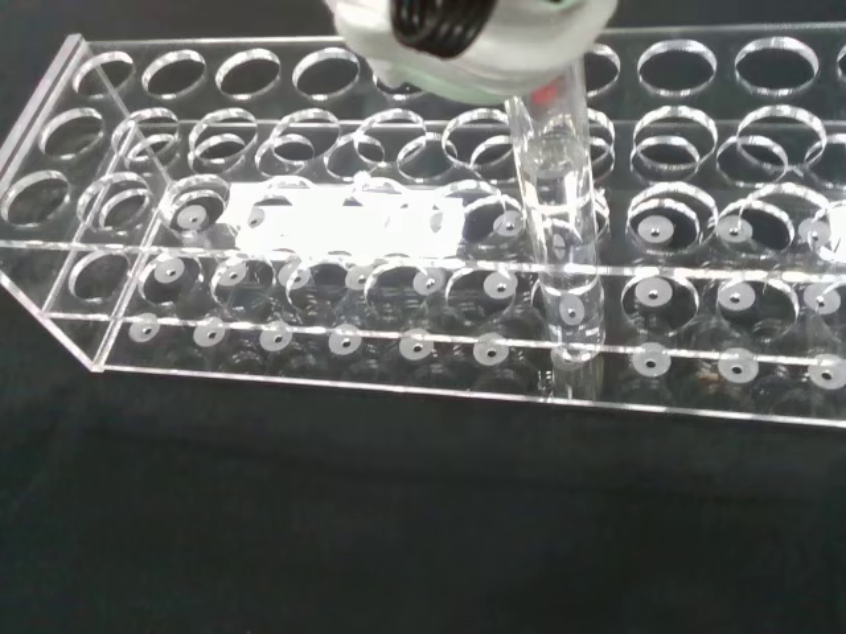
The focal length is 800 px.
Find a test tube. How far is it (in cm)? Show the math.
Position in the image: (547, 119)
Edge pixels: (527, 214), (592, 207)
Apparent size = sqrt((592 - 527)^2 + (214 - 207)^2) = 65 px
True size: about 1.5 cm
Depth = focal length * true size / apparent size = 800 * 1.5 / 65 = 18.5 cm
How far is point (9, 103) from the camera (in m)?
0.353
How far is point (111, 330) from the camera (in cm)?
27.6
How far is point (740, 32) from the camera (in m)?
0.209
